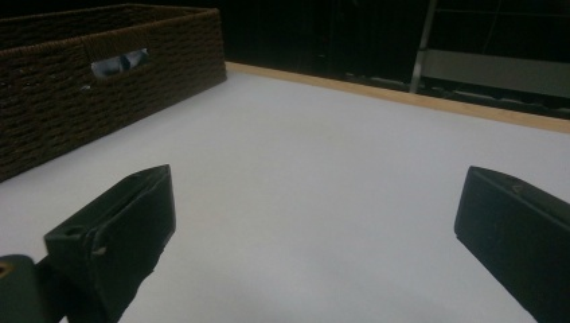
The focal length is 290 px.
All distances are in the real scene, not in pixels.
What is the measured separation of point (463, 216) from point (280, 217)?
181 mm

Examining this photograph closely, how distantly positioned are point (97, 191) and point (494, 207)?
32.6cm

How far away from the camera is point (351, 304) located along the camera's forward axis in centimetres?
19.0

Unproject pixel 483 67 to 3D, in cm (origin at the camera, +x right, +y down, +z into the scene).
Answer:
(104.3, -48.9, 152.1)

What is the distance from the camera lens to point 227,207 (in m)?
0.269

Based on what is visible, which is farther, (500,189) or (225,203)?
(225,203)

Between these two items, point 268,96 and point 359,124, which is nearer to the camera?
point 359,124

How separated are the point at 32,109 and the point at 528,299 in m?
0.419

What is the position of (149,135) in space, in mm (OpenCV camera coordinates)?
(-178, -34, 385)

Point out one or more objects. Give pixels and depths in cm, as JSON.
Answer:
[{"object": "basket", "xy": [81, 86], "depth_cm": 34.4}]

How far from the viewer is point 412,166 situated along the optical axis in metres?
0.310

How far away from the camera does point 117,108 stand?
388 millimetres

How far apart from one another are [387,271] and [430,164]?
15.0 centimetres

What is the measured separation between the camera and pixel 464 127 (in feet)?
1.229

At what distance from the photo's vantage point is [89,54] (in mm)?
342

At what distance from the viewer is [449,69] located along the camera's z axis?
1.605 metres

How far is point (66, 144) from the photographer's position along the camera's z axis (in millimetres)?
348

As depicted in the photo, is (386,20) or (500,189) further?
(386,20)
